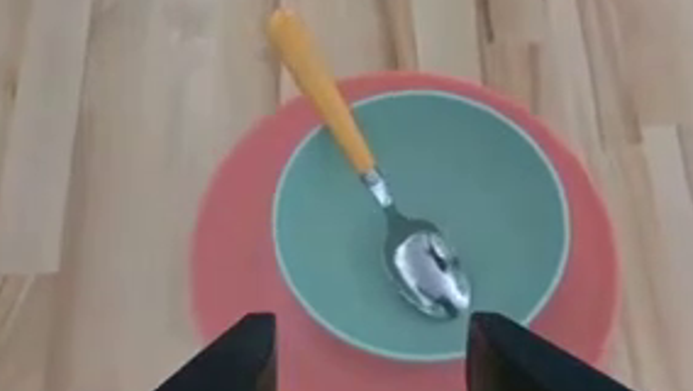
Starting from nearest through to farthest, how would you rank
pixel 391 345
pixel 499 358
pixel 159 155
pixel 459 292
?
pixel 499 358 < pixel 391 345 < pixel 459 292 < pixel 159 155

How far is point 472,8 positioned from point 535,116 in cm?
9.4

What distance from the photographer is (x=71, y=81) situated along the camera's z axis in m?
0.538

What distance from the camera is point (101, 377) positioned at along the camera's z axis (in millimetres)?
450

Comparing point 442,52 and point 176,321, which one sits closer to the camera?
point 176,321

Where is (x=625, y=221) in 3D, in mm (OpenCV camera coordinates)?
(169, 16, 488)

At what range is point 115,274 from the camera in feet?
1.565

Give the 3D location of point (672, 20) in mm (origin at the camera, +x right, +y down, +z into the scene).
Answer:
(222, -119, 552)

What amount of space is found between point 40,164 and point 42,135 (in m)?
0.022

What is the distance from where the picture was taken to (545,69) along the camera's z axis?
53.6cm

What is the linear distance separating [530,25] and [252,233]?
242 mm

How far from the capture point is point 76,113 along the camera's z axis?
52.6 centimetres

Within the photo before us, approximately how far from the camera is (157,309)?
1.533 feet

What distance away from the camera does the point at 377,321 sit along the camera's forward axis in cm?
42.6

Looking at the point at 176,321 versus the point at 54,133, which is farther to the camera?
the point at 54,133

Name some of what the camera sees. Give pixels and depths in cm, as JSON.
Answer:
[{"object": "orange-handled spoon", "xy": [374, 191], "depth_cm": 44.7}]

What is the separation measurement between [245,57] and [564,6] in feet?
0.738

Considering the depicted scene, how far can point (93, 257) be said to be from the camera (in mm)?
482
